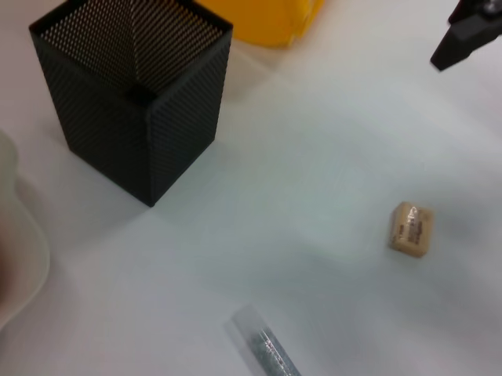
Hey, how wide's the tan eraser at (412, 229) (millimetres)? Around 26 millimetres
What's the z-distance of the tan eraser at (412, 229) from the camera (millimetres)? Around 320 millimetres
